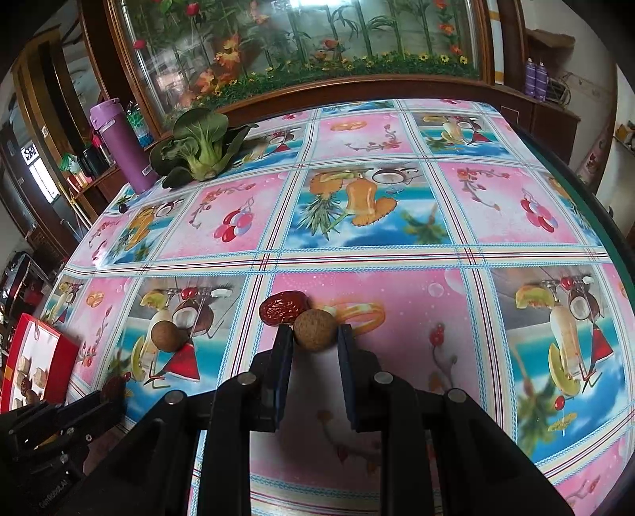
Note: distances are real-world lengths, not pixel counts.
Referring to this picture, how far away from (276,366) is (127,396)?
5.61 inches

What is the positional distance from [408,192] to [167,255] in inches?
9.32

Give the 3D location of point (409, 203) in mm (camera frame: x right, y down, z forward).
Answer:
(79, -54, 187)

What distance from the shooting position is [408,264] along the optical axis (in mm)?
149

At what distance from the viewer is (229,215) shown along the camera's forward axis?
0.755 feet

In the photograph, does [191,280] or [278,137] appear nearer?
[191,280]

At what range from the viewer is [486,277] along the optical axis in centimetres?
12.8

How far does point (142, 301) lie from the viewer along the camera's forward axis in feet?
0.590

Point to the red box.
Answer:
(64, 357)

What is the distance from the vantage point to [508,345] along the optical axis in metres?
0.099

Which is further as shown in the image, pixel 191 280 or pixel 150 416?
pixel 191 280

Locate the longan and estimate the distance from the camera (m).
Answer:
(315, 329), 0.115 m

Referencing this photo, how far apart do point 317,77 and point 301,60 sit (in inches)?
4.84

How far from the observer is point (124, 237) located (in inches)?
10.85

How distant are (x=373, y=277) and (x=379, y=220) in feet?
0.181

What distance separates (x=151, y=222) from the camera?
10.90 inches

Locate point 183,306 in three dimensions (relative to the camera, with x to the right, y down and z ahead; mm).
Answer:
(-100, 29, 165)

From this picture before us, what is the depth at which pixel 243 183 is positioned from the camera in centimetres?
26.9

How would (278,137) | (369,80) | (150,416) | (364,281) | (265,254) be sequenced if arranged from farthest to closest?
(369,80) → (278,137) → (265,254) → (364,281) → (150,416)

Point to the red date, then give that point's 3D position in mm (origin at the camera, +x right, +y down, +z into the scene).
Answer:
(283,309), at (-17, 22, 130)
